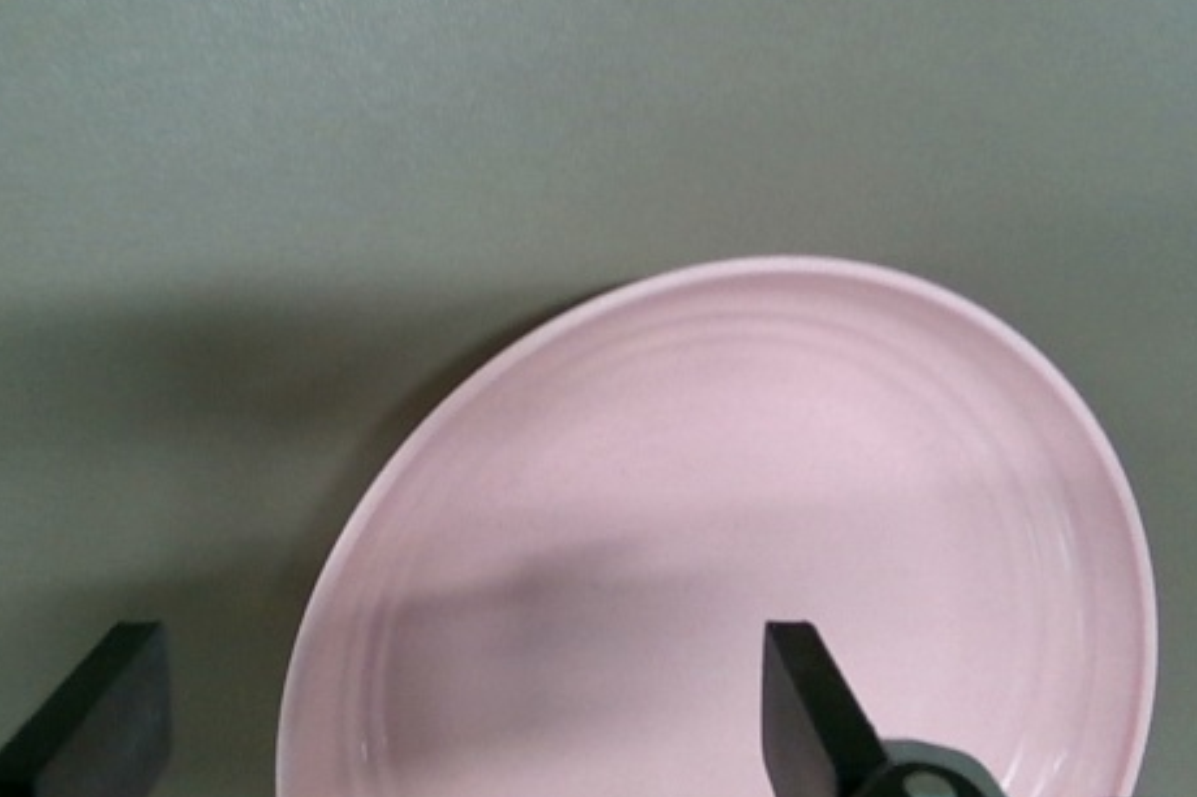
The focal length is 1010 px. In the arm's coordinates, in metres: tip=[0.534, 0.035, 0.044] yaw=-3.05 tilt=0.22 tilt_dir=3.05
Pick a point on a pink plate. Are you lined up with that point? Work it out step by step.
Pink plate: pixel (735, 446)
Where the gripper would land: (433, 538)
Gap right in the image ≈ 0.069 m
Gap up in the image ≈ 0.013 m
Image right, in the arm's axes = (cos(yaw), sin(yaw)) = (cos(-3.05), sin(-3.05)) = (-0.996, -0.091)
Image up, in the arm's axes = (-sin(yaw), cos(yaw)) = (0.091, -0.996)
Move = gap right × image right + gap up × image up = 0.069 × (-0.996, -0.091) + 0.013 × (0.091, -0.996) = (-0.068, -0.019) m
New position = tip + move = (0.534, 0.035) + (-0.068, -0.019) = (0.466, 0.016) m
Distance to move = √((-0.068)² + (-0.019)²) = 0.071 m
Lined up (within 0.02 m)? 0.071 ≥ 0.02, so no
